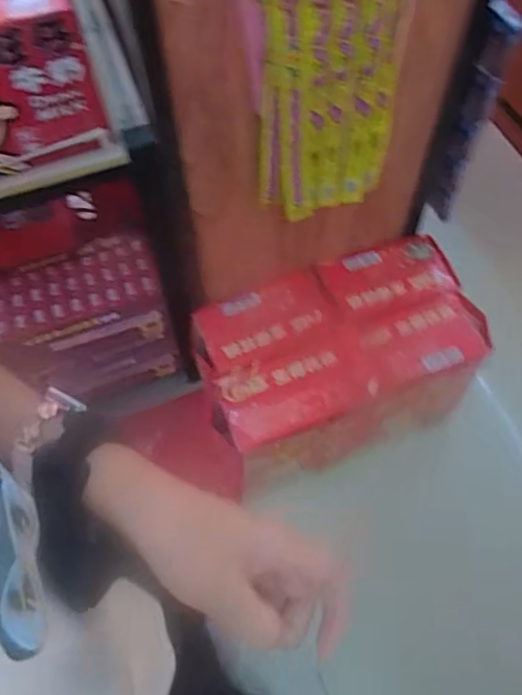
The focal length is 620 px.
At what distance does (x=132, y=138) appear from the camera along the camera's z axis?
0.80m

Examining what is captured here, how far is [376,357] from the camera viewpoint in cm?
121.1

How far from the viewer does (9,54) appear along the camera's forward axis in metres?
0.64

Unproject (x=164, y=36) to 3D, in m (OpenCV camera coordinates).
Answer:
(-0.116, -0.377, 0.694)

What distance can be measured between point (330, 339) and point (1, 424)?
0.92 m

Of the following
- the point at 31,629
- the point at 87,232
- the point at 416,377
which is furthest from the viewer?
the point at 87,232

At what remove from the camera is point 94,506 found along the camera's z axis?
34.6cm

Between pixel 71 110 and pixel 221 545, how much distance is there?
23.83 inches

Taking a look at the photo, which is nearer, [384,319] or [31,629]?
[31,629]

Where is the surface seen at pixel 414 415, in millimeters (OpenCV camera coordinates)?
(320, 130, 1312)

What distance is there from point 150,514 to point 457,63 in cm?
89.0

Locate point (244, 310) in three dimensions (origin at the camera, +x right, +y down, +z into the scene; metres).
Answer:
(-0.031, -0.082, 1.265)

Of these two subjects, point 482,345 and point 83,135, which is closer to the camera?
point 83,135

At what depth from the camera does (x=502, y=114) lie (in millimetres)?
1702

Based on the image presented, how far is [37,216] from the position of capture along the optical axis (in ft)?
3.90

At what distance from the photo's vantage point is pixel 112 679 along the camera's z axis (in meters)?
0.40

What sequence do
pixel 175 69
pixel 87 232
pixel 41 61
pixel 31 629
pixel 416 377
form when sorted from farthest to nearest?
pixel 87 232
pixel 416 377
pixel 175 69
pixel 41 61
pixel 31 629

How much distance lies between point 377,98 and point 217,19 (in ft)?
0.87

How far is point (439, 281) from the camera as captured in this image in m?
1.28

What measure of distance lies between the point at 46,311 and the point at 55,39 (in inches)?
25.36

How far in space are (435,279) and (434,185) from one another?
0.20 metres

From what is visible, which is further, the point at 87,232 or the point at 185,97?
the point at 87,232

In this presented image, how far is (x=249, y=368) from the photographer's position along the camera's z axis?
1.22 meters
